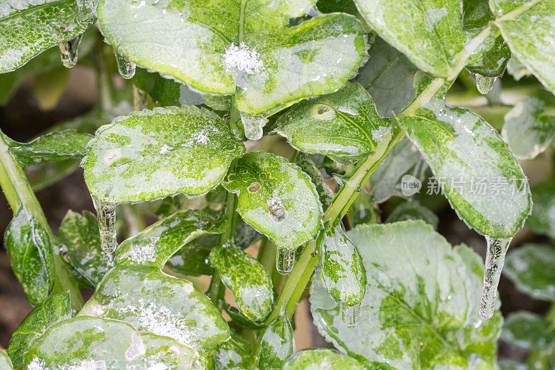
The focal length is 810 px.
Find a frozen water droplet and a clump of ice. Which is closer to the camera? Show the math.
Frozen water droplet: at (492, 274), depth: about 28.0 cm
Clump of ice: at (242, 59), depth: about 24.6 cm
Comparison: 24.6 < 28.0
Answer: clump of ice
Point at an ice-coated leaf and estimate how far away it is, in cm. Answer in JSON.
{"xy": [159, 154], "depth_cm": 24.8}
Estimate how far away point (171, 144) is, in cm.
25.2
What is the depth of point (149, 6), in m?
0.24
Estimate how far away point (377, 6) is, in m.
0.23
